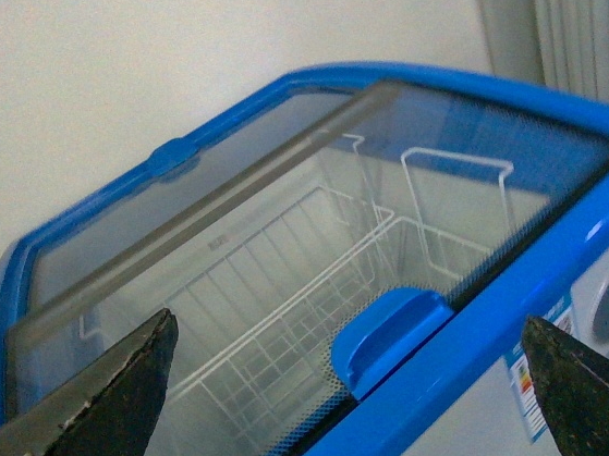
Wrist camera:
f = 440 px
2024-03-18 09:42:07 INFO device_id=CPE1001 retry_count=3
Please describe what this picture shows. The picture shows a chest freezer with a transparent lid and a blue frame, with wire baskets inside and two black gripper fingers at the lower edges of the view.
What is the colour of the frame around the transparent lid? The frame is blue.
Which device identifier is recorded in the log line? The recorded device identifier is CPE1001.
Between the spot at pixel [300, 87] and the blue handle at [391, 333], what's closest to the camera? blue handle at [391, 333]
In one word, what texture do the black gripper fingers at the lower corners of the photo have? Ribbed
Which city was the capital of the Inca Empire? Cusco
